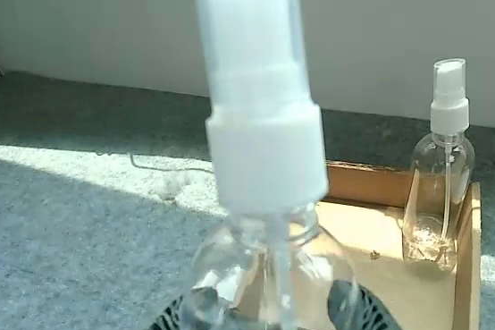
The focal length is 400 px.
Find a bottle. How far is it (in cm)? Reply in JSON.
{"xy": [443, 156], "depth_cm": 27.1}
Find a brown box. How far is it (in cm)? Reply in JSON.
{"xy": [360, 211], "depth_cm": 36.1}
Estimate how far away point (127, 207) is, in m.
0.406
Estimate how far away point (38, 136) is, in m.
0.512
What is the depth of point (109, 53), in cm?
53.7
